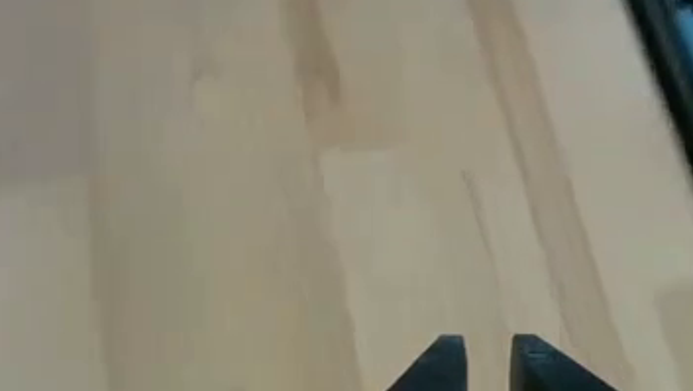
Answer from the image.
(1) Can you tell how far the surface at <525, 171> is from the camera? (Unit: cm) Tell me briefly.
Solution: Estimated at 29.6 cm.
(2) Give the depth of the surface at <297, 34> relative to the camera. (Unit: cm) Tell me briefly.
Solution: About 30.8 cm from the camera.
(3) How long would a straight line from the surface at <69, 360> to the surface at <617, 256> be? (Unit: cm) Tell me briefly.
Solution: It comes to 23.5 cm.
